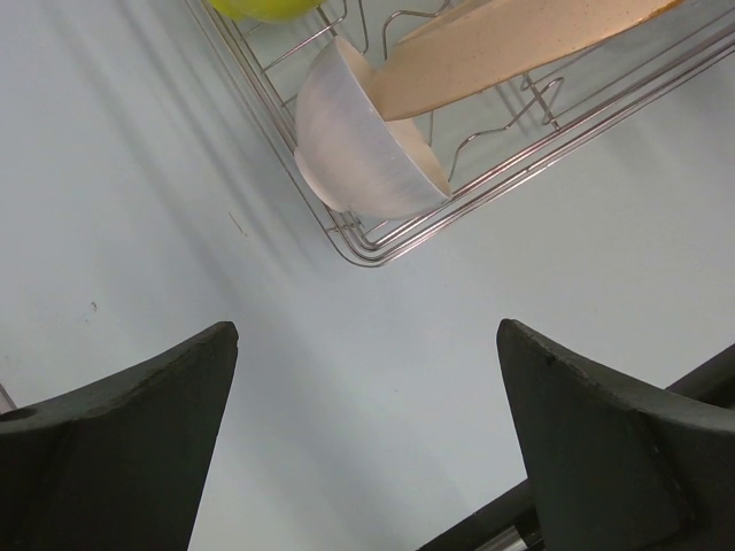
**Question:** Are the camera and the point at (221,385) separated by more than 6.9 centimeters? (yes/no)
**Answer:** yes

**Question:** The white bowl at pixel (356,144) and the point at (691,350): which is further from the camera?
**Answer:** The point at (691,350), I'd say.

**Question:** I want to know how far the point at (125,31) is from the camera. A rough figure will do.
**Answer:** Around 36 centimeters.

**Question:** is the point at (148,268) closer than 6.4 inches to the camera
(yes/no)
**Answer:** no

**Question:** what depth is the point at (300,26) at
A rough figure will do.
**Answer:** The point at (300,26) sits about 36 centimeters away.

